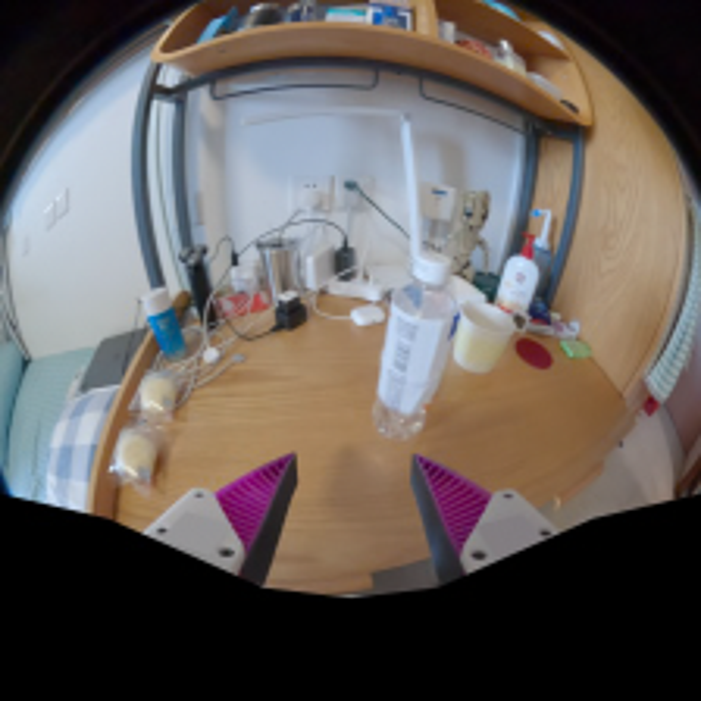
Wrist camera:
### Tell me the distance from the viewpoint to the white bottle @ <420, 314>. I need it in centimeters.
18.8 centimeters

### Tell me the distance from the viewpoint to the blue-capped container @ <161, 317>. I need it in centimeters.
33.0 centimeters

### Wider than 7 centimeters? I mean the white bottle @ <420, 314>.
No

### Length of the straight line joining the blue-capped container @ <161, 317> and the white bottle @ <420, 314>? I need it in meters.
0.361 meters

